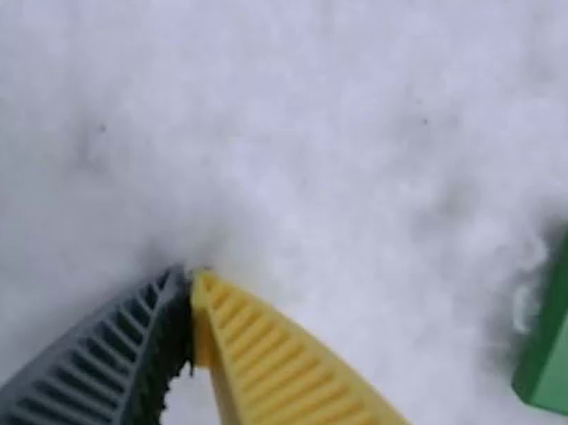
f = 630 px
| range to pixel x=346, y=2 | 110 mm |
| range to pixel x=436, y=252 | 124 mm |
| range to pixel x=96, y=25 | 109 mm |
